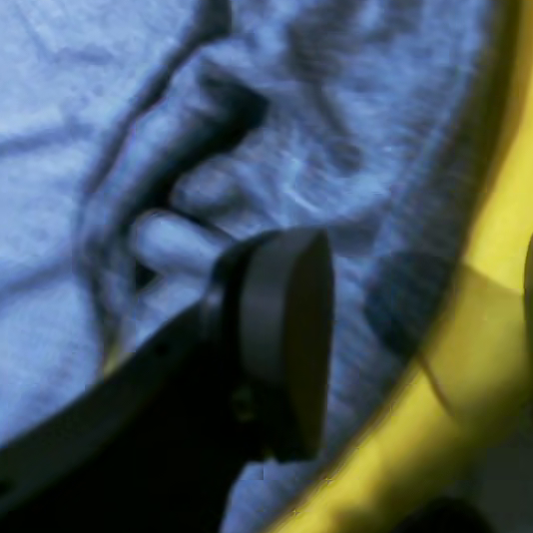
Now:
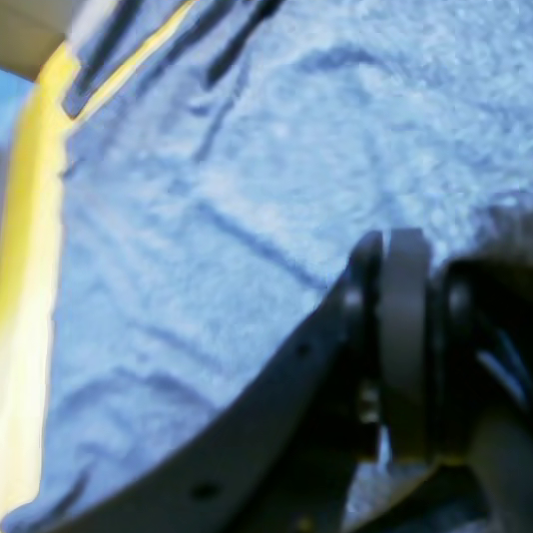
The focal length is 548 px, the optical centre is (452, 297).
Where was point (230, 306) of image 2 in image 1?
out of view
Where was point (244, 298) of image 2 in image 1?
out of view
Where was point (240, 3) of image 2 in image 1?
out of view
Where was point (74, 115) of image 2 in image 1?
out of view
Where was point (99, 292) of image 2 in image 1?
out of view
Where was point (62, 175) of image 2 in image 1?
out of view
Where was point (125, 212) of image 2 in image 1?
out of view
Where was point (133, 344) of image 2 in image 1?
out of view
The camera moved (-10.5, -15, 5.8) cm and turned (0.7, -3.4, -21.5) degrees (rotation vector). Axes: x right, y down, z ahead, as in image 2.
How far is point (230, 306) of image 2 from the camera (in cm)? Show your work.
In image 1: out of view, so can't triangulate
Estimated depth ≈ 28.5 cm
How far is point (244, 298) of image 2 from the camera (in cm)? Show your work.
In image 1: out of view, so can't triangulate
Estimated depth ≈ 28.0 cm
